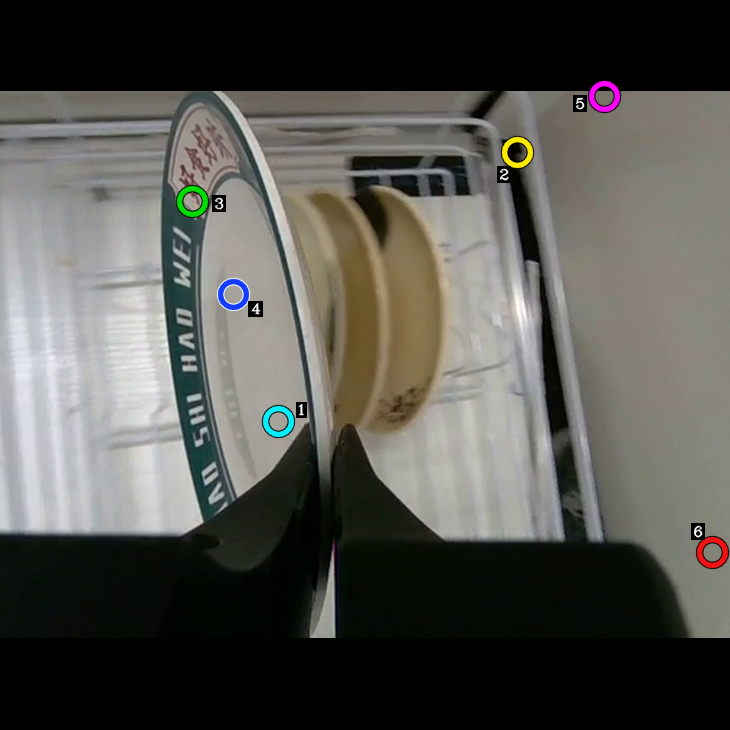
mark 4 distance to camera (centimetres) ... 20.7
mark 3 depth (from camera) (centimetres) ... 20.6
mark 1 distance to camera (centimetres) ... 19.6
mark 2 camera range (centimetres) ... 49.3
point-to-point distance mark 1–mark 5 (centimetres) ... 36.1
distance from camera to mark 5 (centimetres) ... 40.7
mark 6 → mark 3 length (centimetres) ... 38.7
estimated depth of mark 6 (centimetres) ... 37.4
